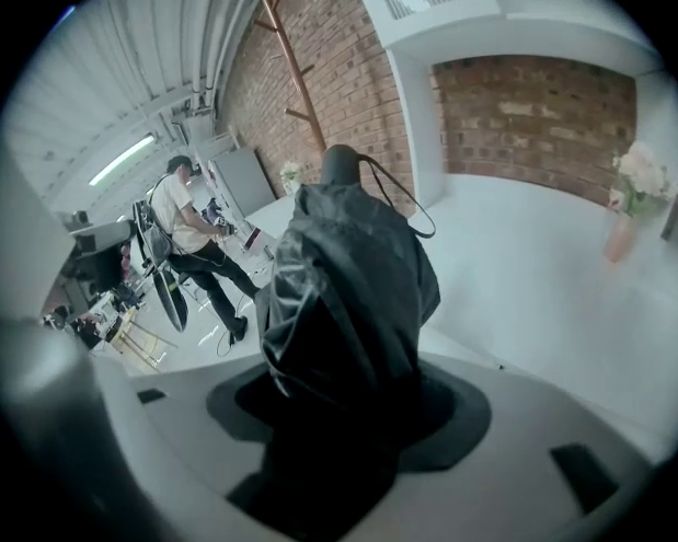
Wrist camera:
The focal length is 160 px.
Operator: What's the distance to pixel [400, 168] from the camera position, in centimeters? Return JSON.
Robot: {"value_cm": 71.3}
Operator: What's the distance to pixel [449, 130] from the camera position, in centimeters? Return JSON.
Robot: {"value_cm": 43.8}
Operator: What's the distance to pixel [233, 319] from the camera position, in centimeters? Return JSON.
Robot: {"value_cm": 128.1}
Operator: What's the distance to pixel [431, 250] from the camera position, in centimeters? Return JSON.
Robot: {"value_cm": 34.3}
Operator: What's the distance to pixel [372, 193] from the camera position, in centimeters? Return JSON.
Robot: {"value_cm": 94.3}
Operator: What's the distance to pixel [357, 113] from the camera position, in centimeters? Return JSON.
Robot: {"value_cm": 64.6}
